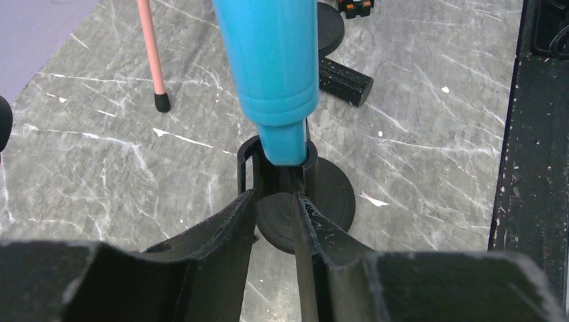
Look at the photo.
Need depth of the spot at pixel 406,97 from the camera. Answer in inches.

14.7 in

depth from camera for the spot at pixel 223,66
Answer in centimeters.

43.9 cm

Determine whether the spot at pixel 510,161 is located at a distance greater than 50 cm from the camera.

Nope

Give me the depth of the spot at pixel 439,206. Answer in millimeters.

313 mm

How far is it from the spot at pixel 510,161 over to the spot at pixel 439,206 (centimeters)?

9.8 cm

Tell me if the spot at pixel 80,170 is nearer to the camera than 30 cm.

Nope

